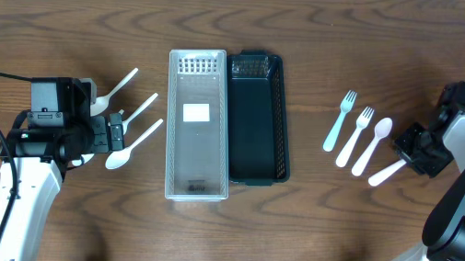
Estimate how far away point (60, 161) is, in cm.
55.2
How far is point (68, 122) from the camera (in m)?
0.671
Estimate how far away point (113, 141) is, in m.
0.732
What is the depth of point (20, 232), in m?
0.455
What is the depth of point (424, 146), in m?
0.758
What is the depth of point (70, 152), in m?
0.579
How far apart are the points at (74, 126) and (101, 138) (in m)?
0.065
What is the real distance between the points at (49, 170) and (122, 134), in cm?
22.5
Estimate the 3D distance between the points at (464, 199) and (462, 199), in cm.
0.2
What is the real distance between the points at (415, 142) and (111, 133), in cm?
56.6
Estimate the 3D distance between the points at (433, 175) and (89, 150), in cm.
64.8
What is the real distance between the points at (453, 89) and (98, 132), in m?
0.630
